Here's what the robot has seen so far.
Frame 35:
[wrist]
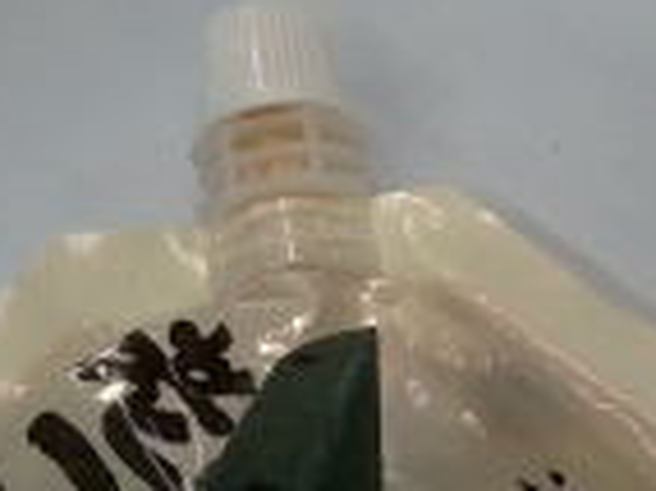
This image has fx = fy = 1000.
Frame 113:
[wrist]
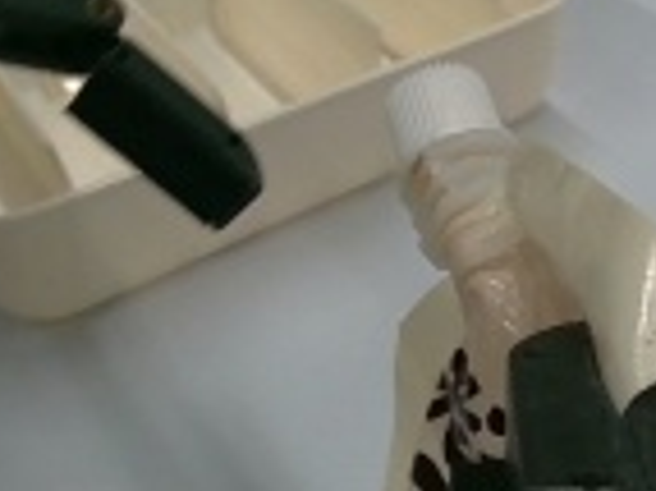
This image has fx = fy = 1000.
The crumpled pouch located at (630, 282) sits 4.2 inches from the camera.
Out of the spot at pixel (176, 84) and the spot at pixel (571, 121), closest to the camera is the spot at pixel (176, 84).
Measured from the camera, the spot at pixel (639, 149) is 14.1 inches away.
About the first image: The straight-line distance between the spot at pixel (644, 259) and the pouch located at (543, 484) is 1.3 inches.
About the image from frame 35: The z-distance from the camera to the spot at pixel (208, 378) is 4.6 inches.
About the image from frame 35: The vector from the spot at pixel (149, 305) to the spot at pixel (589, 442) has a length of 2.2 inches.
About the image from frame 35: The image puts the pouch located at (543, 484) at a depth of 4.1 inches.
